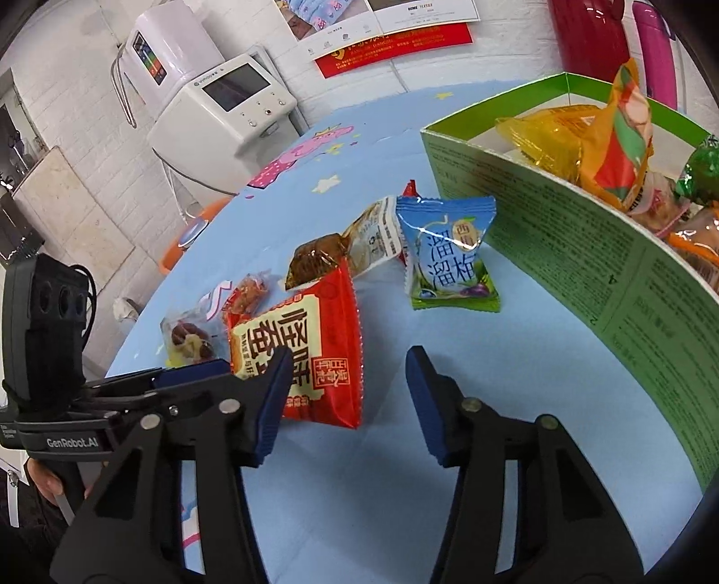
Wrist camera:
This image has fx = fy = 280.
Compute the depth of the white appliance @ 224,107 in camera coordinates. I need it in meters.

0.485

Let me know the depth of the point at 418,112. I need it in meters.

0.375

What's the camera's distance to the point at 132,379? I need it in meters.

0.139

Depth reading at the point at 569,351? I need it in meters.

0.098

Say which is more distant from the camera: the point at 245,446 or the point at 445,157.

point at 445,157

